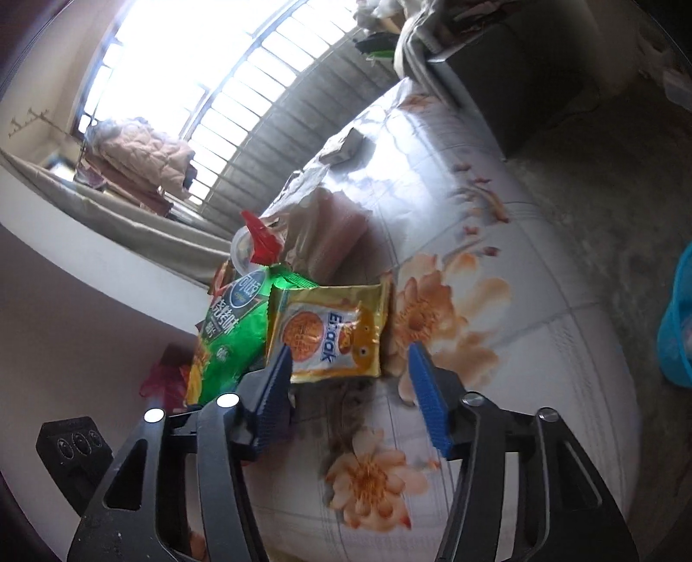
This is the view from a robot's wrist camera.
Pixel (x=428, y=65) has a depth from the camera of 0.602 m.
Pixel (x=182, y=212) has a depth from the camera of 1.611 m.
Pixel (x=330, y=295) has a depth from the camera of 0.235 m.
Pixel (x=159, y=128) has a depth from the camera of 1.447 m.
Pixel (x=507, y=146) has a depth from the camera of 0.733 m.
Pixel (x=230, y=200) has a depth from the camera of 2.135 m.
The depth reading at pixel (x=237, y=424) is 0.071 m.
